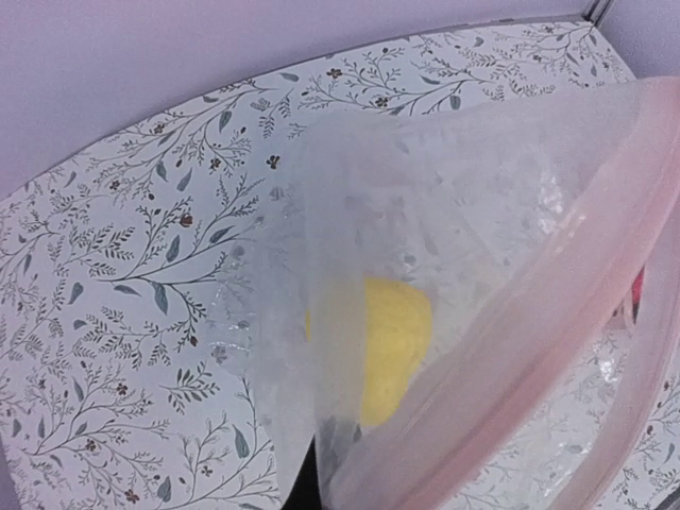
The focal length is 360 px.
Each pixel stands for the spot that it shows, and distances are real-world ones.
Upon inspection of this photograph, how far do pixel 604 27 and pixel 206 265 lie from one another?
781mm

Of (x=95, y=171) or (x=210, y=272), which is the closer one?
(x=210, y=272)

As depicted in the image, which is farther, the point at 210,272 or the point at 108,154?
the point at 108,154

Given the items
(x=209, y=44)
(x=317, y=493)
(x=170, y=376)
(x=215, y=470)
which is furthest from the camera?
(x=209, y=44)

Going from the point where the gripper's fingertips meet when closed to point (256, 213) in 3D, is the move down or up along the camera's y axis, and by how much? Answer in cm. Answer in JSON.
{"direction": "up", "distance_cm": 9.1}

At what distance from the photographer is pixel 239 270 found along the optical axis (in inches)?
14.05

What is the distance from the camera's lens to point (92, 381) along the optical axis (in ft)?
1.08

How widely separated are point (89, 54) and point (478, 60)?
48.7 cm

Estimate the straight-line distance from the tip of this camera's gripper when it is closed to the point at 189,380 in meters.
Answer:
0.29

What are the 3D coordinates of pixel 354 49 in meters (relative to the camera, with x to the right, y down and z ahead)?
(0.024, -0.268, 0.434)

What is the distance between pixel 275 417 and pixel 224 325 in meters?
0.10

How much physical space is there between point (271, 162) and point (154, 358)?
248 millimetres

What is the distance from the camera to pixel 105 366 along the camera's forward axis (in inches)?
13.19

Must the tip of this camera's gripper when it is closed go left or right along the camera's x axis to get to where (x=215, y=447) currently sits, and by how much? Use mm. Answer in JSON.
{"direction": "left", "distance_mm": 120}

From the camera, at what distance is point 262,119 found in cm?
40.6

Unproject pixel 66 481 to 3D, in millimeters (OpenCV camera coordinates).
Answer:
(-332, 284, 295)

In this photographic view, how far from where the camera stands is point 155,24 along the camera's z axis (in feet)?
1.02

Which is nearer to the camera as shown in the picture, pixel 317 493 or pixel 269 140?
pixel 317 493

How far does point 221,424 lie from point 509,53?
0.58 meters

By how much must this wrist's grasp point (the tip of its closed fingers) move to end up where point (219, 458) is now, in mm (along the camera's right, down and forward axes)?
(-116, 154, 211)

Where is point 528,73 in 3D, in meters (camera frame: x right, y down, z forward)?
(0.264, -0.243, 0.411)

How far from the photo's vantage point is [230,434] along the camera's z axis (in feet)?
1.02

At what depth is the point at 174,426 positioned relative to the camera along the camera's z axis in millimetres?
315

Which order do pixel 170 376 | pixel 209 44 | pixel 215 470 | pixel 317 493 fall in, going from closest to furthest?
1. pixel 317 493
2. pixel 215 470
3. pixel 170 376
4. pixel 209 44

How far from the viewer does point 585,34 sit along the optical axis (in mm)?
438

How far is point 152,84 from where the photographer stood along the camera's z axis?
0.39 metres

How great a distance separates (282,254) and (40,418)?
1.260ft
